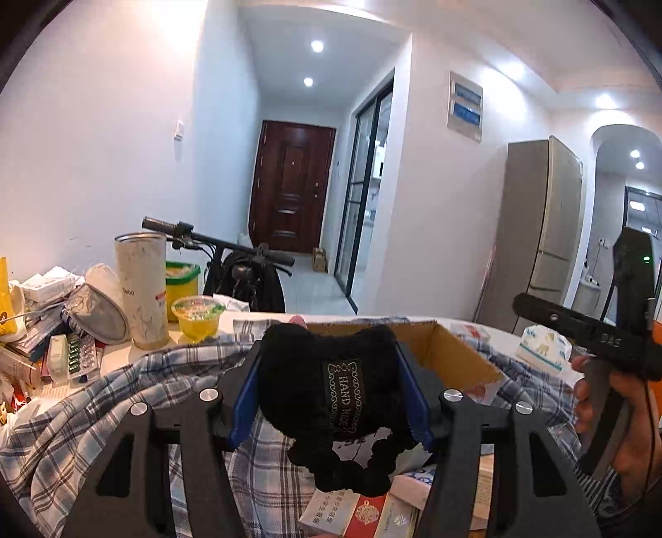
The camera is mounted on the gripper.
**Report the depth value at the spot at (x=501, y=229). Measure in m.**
1.59 m

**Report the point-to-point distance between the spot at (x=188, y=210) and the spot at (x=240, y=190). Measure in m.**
1.65 m

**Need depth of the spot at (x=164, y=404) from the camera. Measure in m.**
0.20 m

